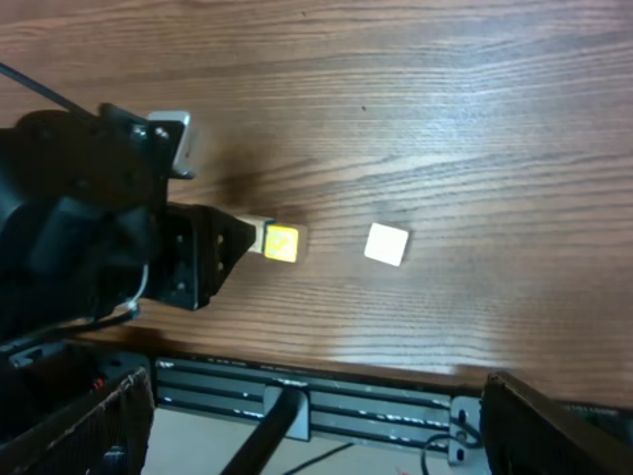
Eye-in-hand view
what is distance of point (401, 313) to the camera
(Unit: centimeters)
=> ~39 cm
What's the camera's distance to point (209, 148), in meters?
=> ~0.43 m
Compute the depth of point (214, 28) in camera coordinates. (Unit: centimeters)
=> ~41 cm
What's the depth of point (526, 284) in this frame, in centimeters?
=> ~36 cm
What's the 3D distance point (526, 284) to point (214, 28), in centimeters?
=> ~37 cm
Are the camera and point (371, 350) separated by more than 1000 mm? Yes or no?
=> no
